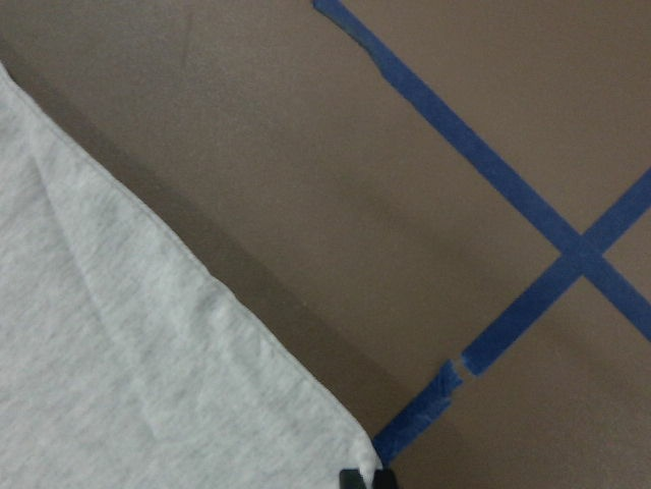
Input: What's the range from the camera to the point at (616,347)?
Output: 6.7 inches
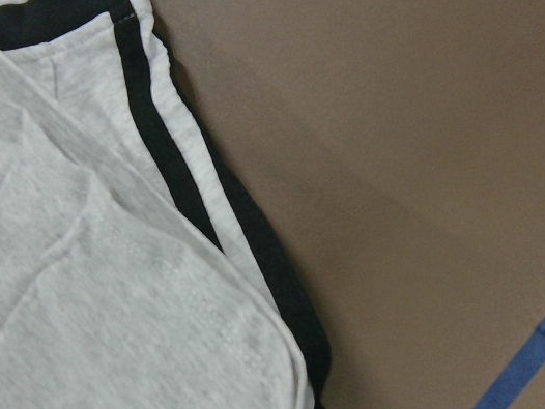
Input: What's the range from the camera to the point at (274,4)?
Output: 7.9 inches
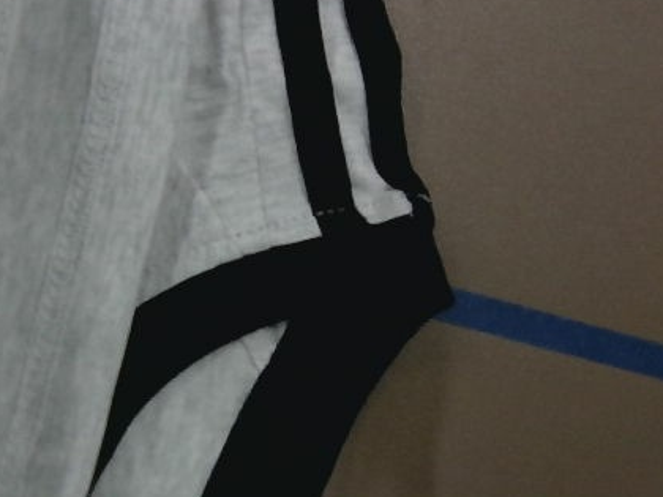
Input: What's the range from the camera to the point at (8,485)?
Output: 6.3 inches
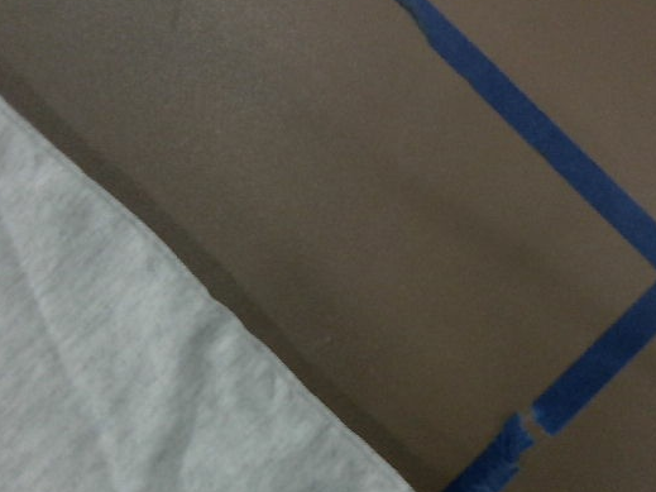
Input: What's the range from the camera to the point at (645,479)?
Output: 6.1 inches
